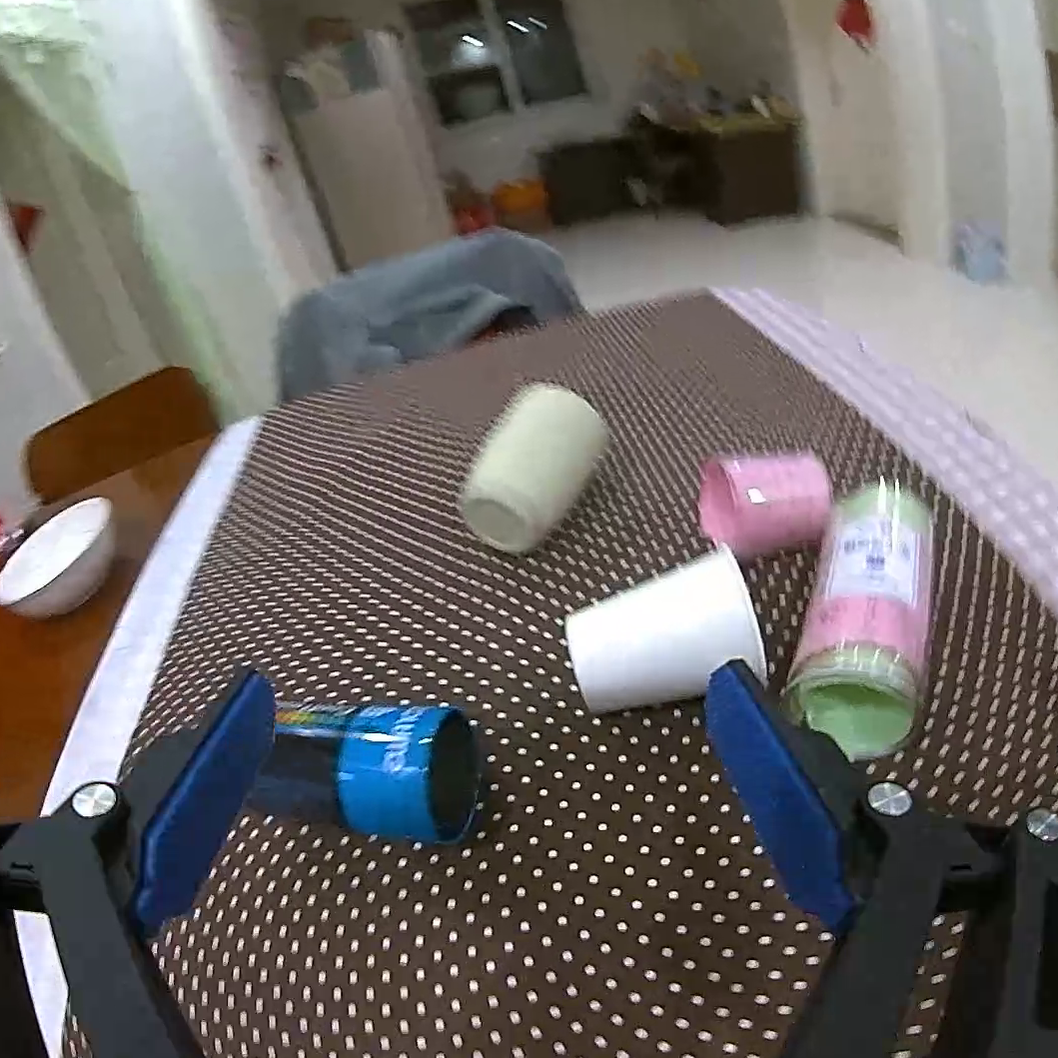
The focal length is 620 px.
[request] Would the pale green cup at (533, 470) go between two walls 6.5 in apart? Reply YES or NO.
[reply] YES.
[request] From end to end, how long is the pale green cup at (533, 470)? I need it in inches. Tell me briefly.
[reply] Around 4.8 in long.
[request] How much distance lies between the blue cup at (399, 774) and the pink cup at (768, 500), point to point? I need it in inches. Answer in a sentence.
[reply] They're about 9.5 in apart.
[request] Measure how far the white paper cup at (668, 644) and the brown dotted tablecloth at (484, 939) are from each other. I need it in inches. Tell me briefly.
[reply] Straight line: 6.2 in.
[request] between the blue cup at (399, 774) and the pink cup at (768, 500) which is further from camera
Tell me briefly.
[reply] Looks like the pink cup.
